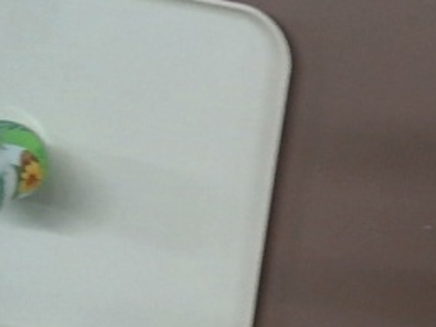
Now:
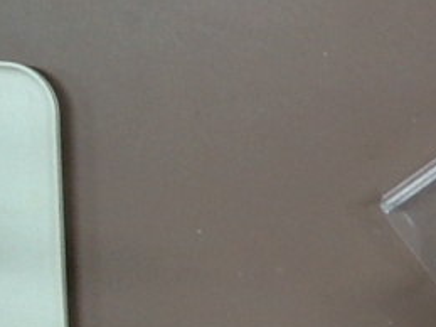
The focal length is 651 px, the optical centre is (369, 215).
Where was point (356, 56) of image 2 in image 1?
out of view
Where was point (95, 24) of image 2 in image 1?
out of view
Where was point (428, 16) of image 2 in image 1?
out of view
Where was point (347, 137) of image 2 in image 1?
out of view
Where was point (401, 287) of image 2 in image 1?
out of view
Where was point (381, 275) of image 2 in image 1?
out of view
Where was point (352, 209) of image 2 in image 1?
out of view
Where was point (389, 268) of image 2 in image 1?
out of view
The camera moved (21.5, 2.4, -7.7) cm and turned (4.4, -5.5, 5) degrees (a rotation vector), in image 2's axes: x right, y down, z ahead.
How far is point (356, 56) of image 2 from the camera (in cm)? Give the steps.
In image 1: out of view, so can't triangulate
Depth ≈ 46.4 cm
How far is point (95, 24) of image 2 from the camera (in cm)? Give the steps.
In image 1: out of view, so can't triangulate
Depth ≈ 47.1 cm
